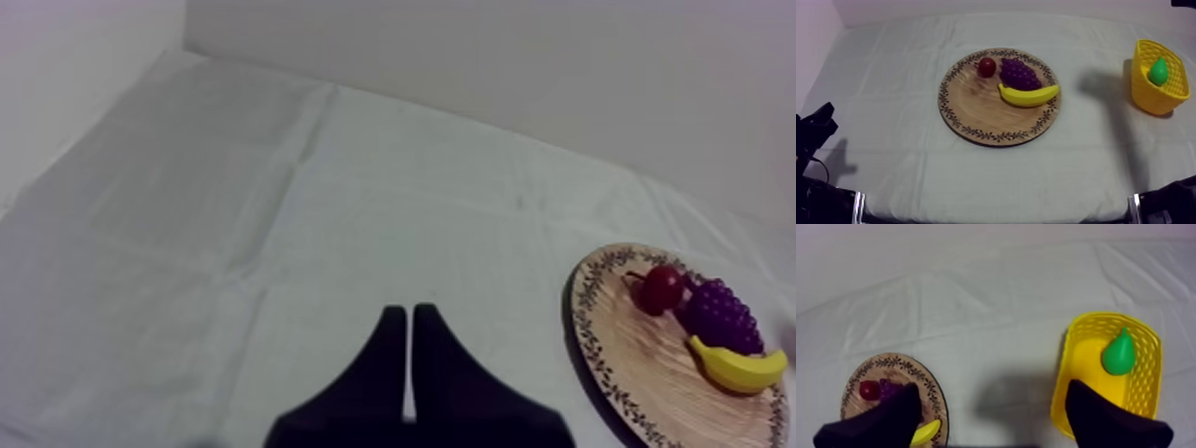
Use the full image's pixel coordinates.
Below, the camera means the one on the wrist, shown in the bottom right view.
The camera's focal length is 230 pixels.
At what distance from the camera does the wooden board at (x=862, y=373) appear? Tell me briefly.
Roughly 19.0 inches from the viewpoint.
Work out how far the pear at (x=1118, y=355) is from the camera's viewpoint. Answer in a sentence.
Its depth is about 15.0 inches.
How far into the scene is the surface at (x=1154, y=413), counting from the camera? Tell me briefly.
Estimated at 11.8 inches.
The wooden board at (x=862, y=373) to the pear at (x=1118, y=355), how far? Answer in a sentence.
They're about 22.1 inches apart.
